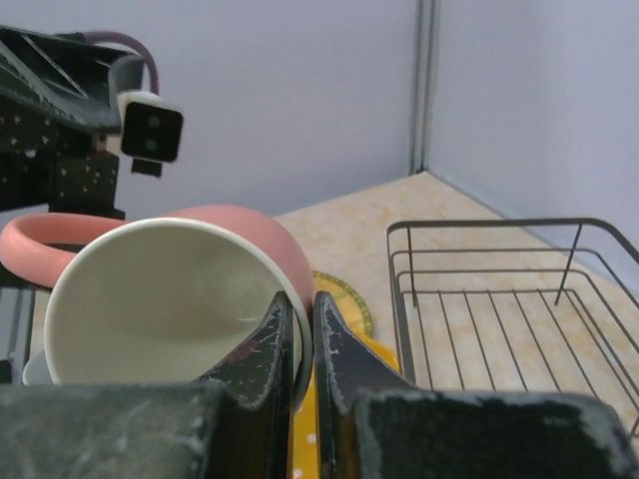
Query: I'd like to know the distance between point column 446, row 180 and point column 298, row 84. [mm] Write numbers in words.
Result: three hundred thirty-nine millimetres
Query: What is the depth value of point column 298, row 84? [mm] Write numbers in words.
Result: seven hundred twenty-four millimetres
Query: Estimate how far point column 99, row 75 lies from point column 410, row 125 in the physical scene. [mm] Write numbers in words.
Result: seven hundred nineteen millimetres
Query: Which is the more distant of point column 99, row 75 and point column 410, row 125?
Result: point column 410, row 125
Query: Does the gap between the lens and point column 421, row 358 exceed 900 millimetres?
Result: no
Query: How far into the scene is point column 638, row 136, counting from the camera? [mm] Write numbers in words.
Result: five hundred thirteen millimetres
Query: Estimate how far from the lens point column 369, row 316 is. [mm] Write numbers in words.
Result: five hundred nineteen millimetres
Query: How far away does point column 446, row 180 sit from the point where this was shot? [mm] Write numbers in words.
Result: eight hundred forty-one millimetres
